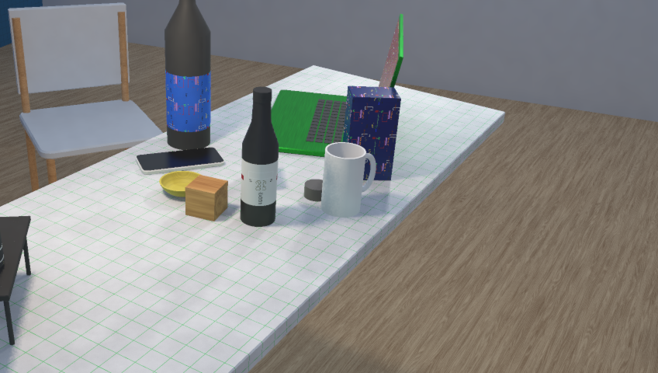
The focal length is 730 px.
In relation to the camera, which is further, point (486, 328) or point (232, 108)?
point (486, 328)

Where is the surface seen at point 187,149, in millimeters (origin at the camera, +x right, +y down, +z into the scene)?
(-286, -74, 1481)

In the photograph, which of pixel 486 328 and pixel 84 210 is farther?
pixel 486 328

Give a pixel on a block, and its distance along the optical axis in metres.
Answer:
[206,197], 1.218 metres

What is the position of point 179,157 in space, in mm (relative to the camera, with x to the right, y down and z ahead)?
(-291, -57, 1430)

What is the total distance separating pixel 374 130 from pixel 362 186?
0.119 meters

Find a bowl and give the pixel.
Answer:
(177, 182)

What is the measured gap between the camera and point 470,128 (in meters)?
1.711

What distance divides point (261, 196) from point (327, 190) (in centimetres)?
12.6

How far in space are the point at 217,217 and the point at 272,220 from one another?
0.308 feet

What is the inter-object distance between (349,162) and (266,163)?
146 millimetres

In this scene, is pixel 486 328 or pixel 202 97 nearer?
pixel 202 97

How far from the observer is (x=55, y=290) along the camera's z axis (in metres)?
1.029

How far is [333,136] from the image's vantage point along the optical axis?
1.574 m

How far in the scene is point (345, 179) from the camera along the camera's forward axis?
4.092ft

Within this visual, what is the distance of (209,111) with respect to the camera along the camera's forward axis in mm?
1481

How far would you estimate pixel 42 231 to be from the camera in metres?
1.165

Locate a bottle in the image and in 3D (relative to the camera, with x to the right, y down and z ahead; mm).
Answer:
(259, 164), at (-112, -36, 1177)

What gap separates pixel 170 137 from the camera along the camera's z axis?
148.4cm

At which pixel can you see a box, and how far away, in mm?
[373,125], 1369 mm

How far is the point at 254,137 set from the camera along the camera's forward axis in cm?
116.6
